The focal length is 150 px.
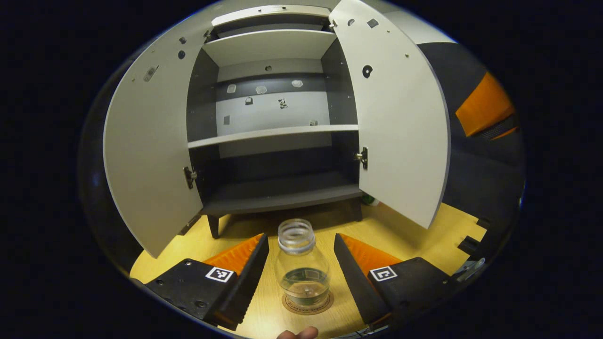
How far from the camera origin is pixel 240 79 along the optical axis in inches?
19.95

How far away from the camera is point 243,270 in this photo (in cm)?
7.2

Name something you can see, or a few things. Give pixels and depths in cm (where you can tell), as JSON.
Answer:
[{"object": "cabinet shelves", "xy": [273, 133], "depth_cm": 31.8}, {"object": "clear uncapped bottle", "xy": [301, 270]}, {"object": "round brown coaster", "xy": [324, 307]}]

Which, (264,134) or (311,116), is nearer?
(264,134)

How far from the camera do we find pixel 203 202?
0.341 meters

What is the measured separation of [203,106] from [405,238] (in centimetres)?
78.6

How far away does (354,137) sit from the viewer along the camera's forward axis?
39.6 centimetres

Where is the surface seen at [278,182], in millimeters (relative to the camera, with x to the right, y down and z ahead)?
(-76, 45, 511)

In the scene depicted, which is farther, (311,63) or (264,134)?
(311,63)

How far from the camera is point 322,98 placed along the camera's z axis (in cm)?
59.9

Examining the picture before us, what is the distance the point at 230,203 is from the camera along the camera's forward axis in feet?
1.199

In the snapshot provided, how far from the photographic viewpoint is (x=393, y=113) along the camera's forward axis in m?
0.227

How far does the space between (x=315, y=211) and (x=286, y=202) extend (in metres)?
0.181

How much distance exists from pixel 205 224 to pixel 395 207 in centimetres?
59.2

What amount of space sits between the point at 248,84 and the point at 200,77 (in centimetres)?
23.3

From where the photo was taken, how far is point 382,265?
0.075m

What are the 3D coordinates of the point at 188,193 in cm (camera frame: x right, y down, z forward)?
(-25.8, 5.8, 27.2)

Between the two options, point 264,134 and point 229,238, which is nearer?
point 264,134
